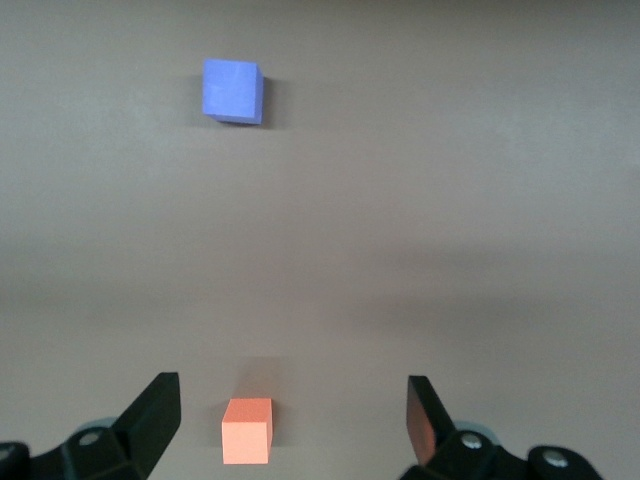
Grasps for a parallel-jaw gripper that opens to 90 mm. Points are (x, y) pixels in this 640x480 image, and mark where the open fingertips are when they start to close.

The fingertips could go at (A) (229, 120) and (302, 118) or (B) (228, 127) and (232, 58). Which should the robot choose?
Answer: B

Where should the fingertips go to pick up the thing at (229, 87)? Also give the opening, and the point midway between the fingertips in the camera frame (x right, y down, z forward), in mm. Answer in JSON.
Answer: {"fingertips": [[200, 91], [268, 96]], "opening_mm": 82, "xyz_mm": [-106, -178, 465]}

